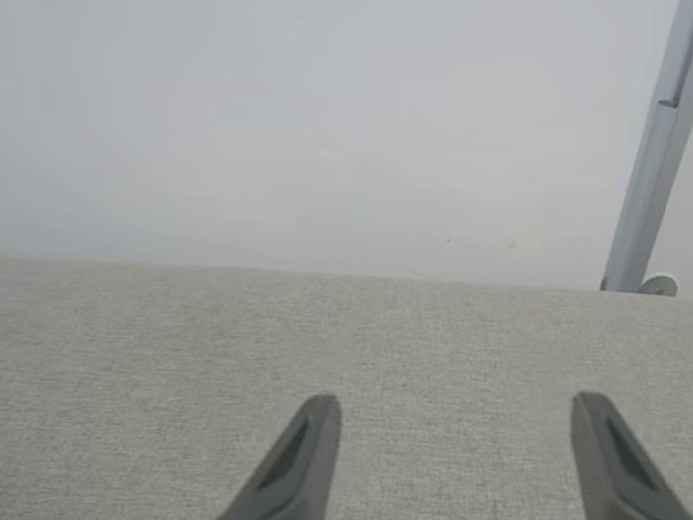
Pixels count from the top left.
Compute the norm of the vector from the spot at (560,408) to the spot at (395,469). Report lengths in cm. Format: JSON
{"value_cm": 10.3}
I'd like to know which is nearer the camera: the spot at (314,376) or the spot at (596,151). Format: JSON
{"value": "spot at (314,376)"}
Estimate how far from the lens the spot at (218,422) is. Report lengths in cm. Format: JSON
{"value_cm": 28.6}
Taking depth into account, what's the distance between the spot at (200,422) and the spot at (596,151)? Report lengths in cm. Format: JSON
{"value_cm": 43.1}
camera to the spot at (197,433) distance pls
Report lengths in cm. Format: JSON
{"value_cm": 28.0}
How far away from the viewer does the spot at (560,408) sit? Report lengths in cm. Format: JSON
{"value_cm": 29.4}
